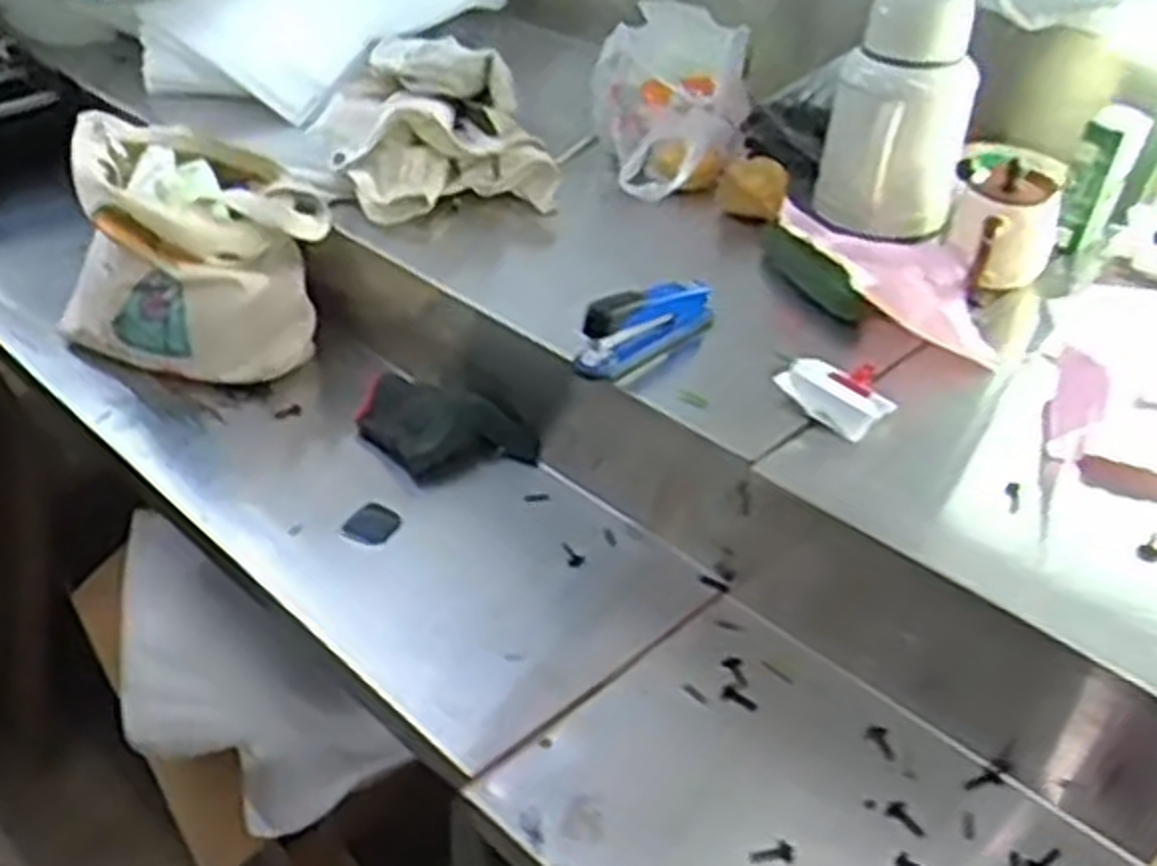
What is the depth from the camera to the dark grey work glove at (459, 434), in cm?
115.2
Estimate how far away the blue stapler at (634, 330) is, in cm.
104.8
